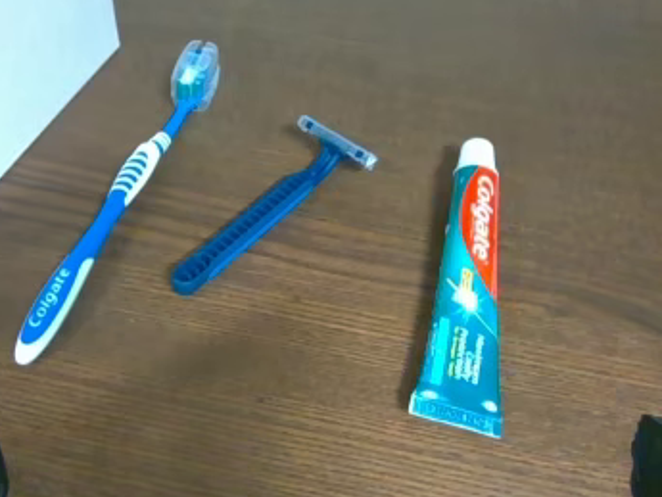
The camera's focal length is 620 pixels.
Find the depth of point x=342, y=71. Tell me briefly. About 36.9 centimeters from the camera.
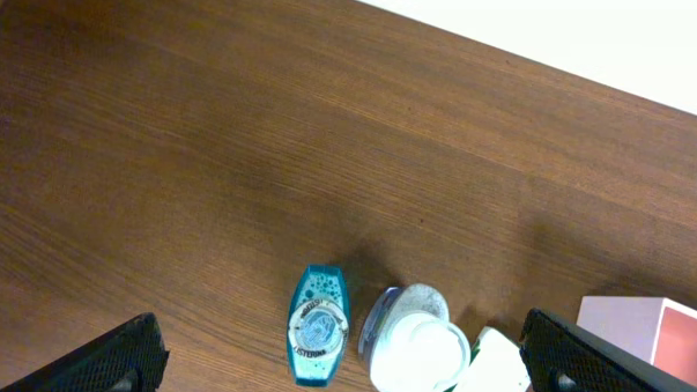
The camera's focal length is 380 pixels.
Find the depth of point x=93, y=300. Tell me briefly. About 34.8 centimeters from the camera.
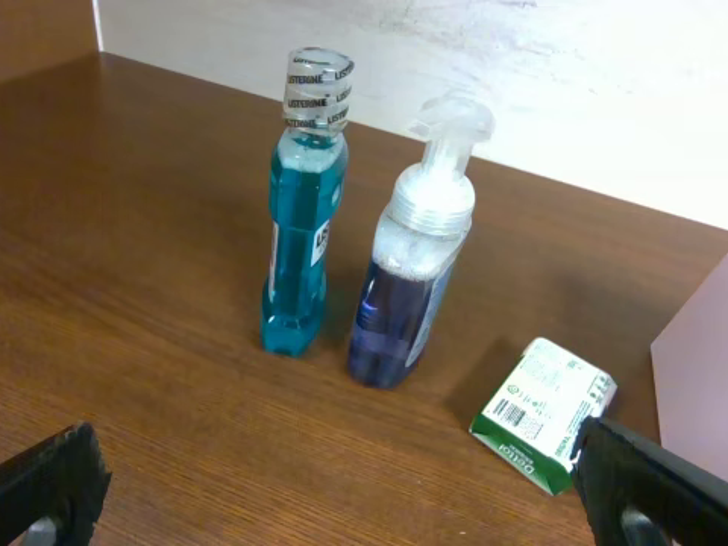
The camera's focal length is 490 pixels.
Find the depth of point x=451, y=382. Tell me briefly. About 31.8 centimeters from the camera.
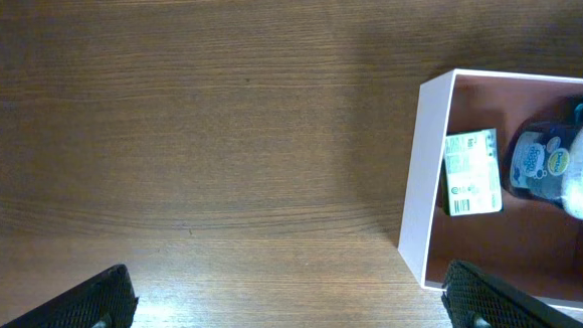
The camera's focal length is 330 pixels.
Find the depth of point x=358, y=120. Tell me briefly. About 36.9 centimeters from the camera.
